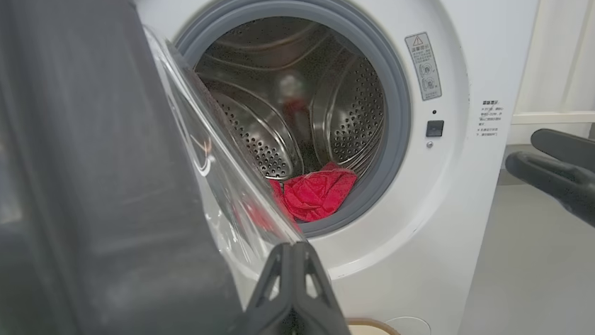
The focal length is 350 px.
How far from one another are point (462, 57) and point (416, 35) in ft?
0.20

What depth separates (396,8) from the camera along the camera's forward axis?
42.7 cm

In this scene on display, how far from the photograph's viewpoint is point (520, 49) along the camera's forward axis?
424mm

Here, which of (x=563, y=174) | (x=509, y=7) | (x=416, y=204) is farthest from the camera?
(x=416, y=204)

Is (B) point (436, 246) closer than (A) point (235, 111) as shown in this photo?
Yes

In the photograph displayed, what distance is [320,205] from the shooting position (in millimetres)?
552

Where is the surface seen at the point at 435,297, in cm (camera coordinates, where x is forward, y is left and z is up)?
(56.8, -23.9, -22.4)

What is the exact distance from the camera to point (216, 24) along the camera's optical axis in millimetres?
432

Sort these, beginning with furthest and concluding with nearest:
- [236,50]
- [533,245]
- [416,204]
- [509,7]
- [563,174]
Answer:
[533,245]
[236,50]
[416,204]
[509,7]
[563,174]

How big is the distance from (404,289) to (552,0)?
1453 mm

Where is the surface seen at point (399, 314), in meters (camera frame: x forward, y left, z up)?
(0.584, -0.182, -0.262)

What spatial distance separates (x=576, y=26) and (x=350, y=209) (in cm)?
152.5

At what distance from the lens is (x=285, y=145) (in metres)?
0.88

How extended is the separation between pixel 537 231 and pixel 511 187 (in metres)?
0.30

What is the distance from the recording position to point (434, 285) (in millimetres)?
560

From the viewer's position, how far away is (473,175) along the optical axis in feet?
1.59

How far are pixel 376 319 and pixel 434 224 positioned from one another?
0.689ft

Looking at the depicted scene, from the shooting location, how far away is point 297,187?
580 millimetres

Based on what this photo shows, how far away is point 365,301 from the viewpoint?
57.3 centimetres

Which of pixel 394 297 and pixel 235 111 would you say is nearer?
pixel 394 297

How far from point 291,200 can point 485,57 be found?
0.33m

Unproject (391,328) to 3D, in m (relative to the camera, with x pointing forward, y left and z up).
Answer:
(0.553, -0.160, -0.274)

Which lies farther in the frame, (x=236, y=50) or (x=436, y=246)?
(x=236, y=50)
